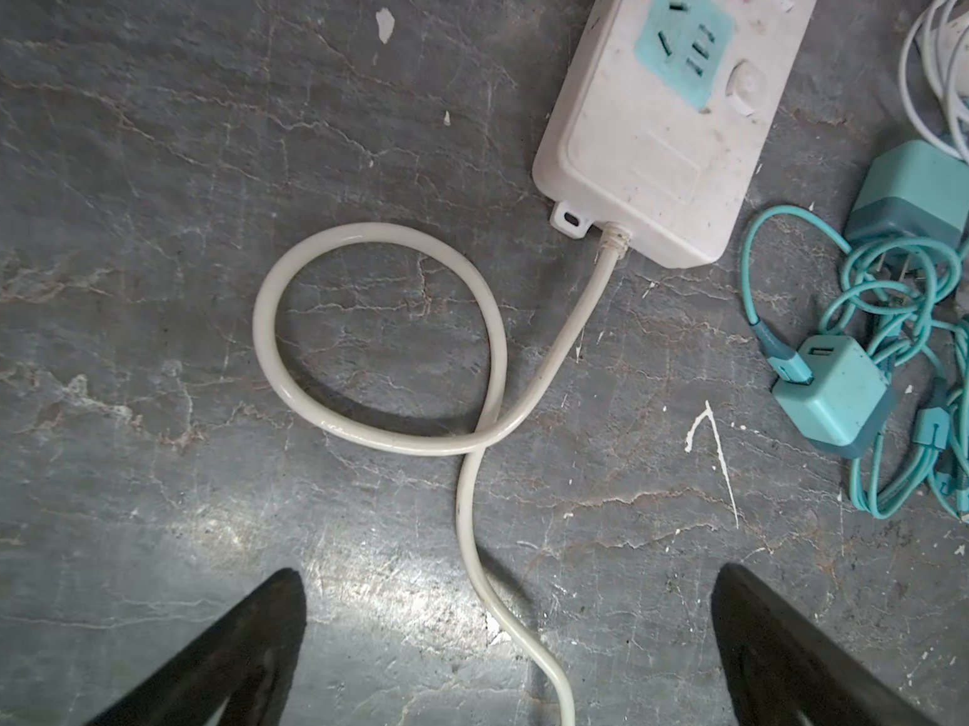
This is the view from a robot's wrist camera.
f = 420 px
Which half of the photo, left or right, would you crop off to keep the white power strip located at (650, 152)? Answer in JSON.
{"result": "left"}

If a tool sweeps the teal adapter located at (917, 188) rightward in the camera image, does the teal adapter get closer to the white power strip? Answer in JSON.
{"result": "no"}

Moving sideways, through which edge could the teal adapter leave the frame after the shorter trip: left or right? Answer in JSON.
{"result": "right"}

